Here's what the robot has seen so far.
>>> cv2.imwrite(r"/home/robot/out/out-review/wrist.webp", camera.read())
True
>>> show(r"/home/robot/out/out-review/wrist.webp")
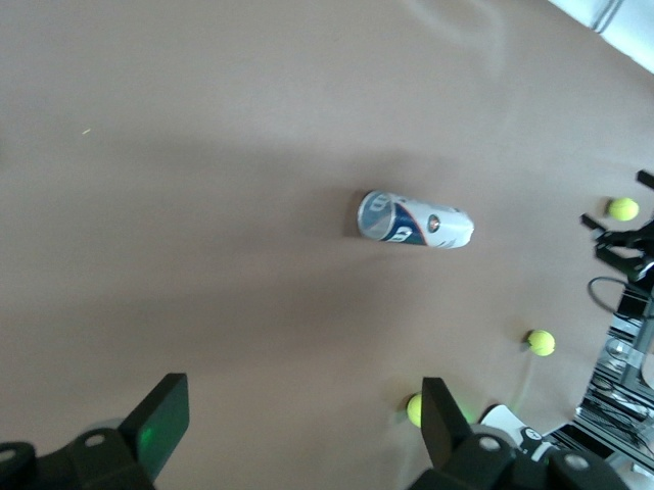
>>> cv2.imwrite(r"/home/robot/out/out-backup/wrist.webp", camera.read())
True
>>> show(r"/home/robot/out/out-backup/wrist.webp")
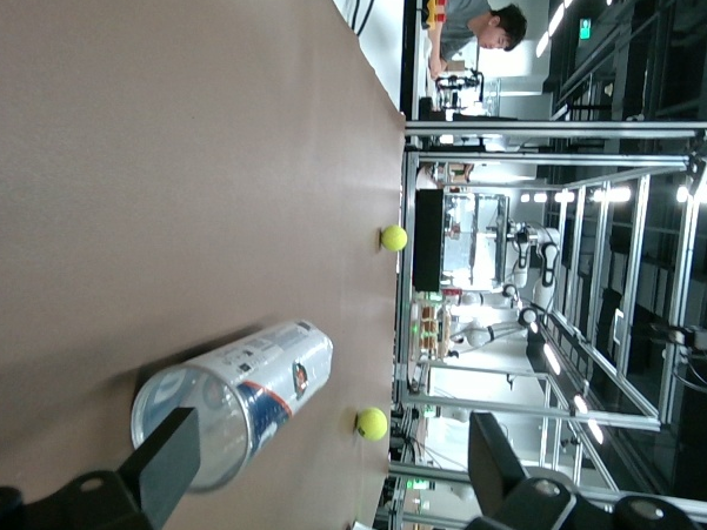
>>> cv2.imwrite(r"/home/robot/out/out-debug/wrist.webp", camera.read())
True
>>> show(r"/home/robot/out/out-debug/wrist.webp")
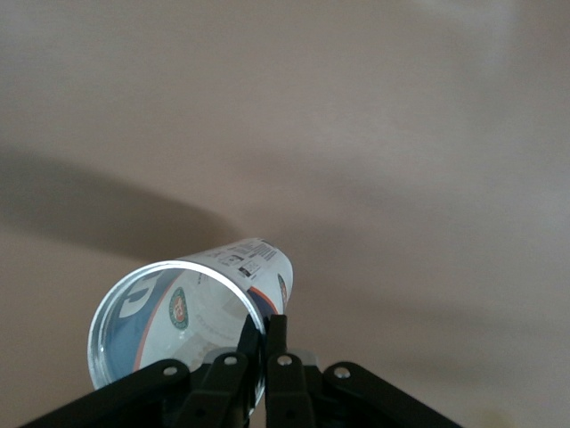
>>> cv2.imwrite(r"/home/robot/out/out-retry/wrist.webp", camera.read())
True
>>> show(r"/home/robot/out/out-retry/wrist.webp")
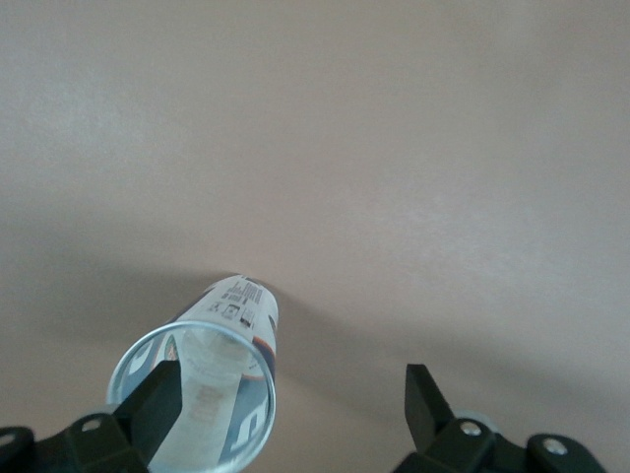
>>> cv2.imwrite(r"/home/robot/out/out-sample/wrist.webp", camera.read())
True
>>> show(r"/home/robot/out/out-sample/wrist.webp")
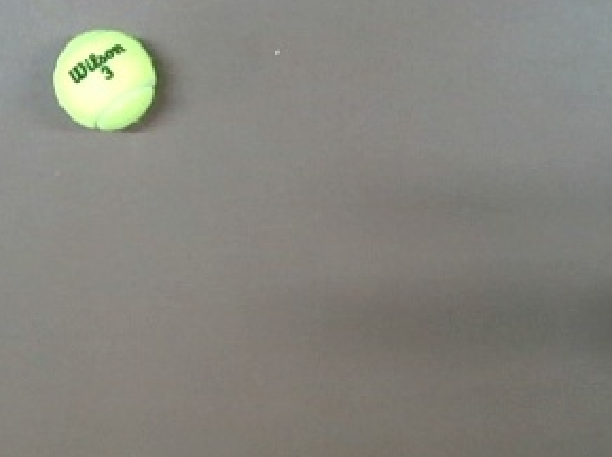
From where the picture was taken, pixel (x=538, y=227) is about 63.5 centimeters away.
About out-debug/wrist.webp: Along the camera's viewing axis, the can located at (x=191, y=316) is 19.5 centimeters out.
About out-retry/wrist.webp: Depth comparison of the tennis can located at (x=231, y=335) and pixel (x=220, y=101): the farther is pixel (x=220, y=101).
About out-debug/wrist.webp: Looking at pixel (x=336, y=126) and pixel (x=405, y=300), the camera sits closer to pixel (x=336, y=126).
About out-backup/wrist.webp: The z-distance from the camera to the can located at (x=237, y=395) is 26.5 centimeters.
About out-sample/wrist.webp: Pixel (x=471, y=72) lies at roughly 61.2 centimeters from the camera.
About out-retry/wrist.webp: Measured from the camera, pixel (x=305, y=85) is 37.4 centimeters away.
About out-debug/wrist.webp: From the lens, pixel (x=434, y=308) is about 53.4 centimeters away.
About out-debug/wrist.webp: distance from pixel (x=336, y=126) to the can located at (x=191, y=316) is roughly 27.8 centimeters
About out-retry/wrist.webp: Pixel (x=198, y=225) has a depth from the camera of 36.9 centimeters.
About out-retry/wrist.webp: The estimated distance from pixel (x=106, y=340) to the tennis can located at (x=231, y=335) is 22.8 centimeters.
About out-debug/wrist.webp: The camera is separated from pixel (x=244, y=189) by 38.6 centimeters.
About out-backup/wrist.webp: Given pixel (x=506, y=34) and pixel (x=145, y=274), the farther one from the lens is pixel (x=506, y=34).
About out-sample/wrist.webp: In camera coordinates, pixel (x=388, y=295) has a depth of 63.3 centimeters.
